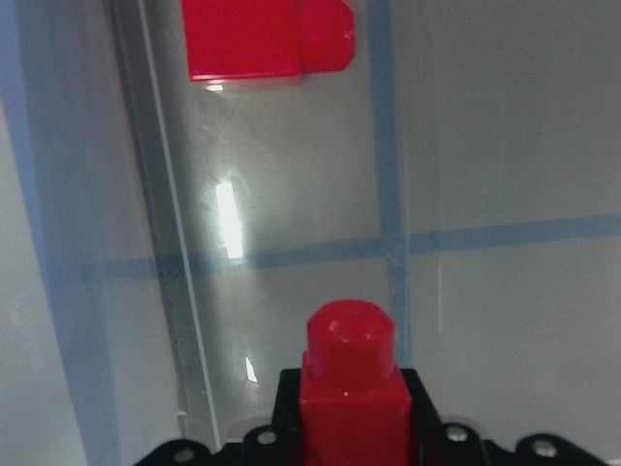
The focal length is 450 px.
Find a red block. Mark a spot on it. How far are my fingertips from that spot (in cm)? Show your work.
Where the fingertips would meet: at (348, 396), depth ≈ 16.0 cm
Red block: at (354, 397), depth ≈ 11.9 cm
Ahead = object depth − fingertip depth = 11.9 − 16.0 = -4.1 cm
Right of the fingertips ≈ -0.1 cm
Down from the fingertips ≈ -1.4 cm
Straight-line distance = √(ahead² + right² + down²) = √((-4.1)² + (-0.1)² + (-1.4)²) = 4.3 cm
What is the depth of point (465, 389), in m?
0.219
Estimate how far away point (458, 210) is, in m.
0.200
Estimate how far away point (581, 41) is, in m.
0.187
